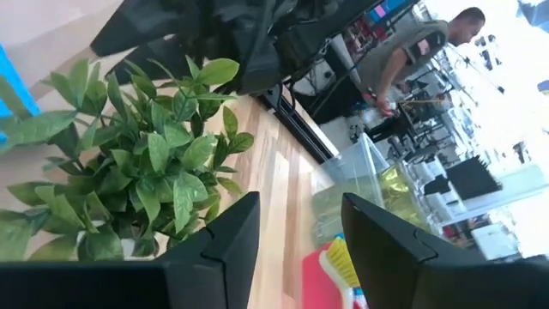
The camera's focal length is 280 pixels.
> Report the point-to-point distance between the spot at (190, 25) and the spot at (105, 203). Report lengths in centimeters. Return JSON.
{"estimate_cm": 18.4}
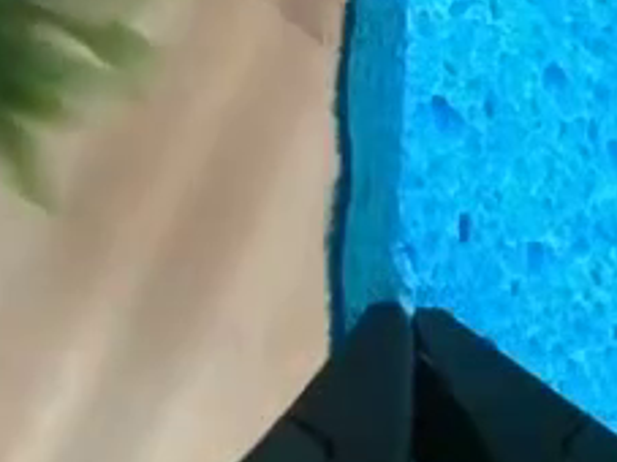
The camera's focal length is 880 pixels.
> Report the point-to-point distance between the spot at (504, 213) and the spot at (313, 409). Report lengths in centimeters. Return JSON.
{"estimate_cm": 5.4}
